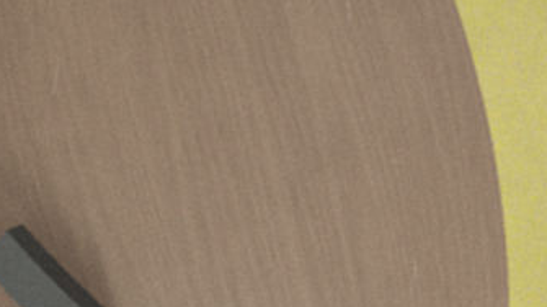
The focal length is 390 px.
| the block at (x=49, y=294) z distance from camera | 0.174 m |
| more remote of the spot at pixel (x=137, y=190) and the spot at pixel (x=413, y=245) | The spot at pixel (x=413, y=245) |
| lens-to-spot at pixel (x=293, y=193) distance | 0.226 m |
